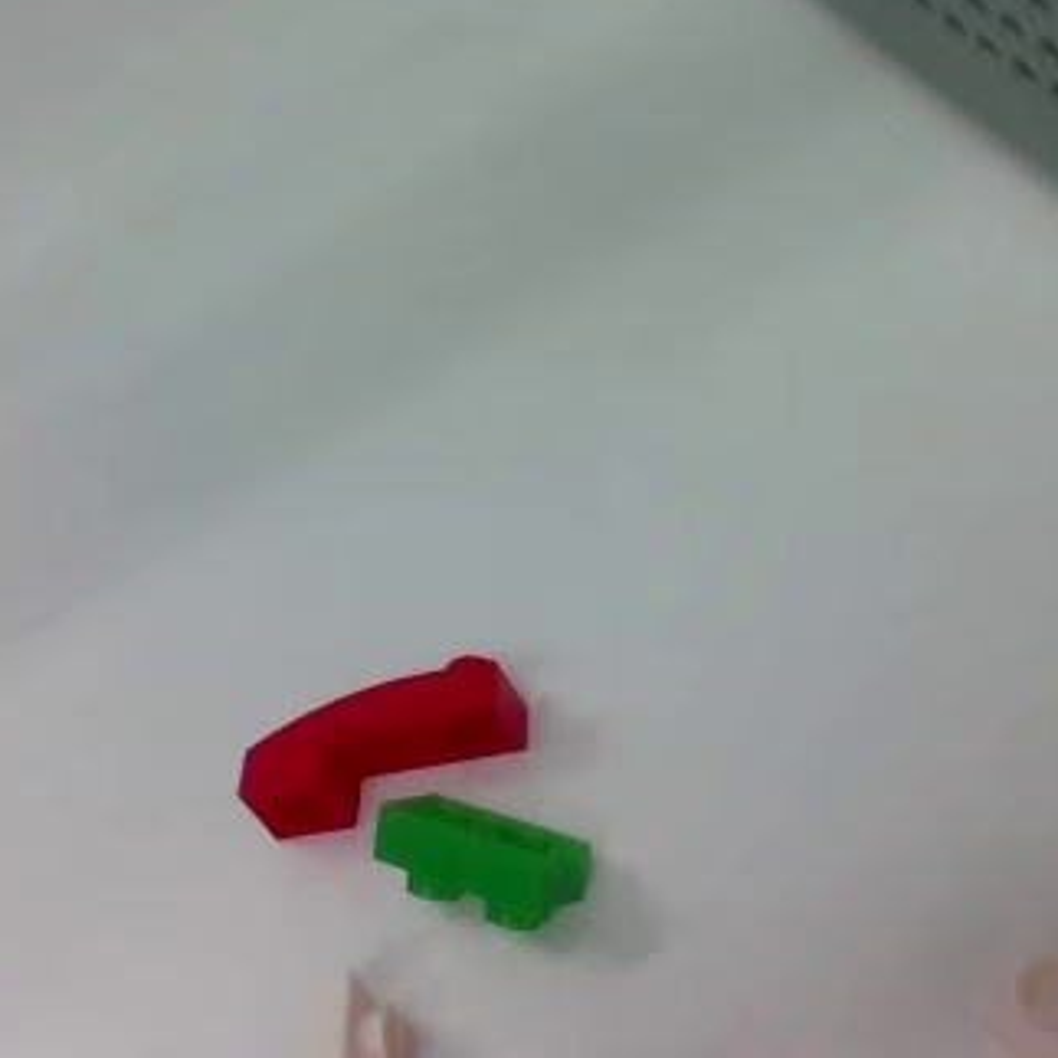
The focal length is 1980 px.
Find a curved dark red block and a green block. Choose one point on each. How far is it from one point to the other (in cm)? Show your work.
Curved dark red block: pixel (463, 712), depth ≈ 33.3 cm
Green block: pixel (456, 846), depth ≈ 31.4 cm
Gap in the image plane ≈ 1.7 cm
Depth gap = 33.3 − 31.4 = 1.9 cm
Distance = √(gap in the image plane² + depth gap²) = √(1.7² + 1.9²) = 2.5 cm
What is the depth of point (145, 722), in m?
0.379
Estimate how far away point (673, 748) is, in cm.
32.7
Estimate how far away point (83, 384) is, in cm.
45.9
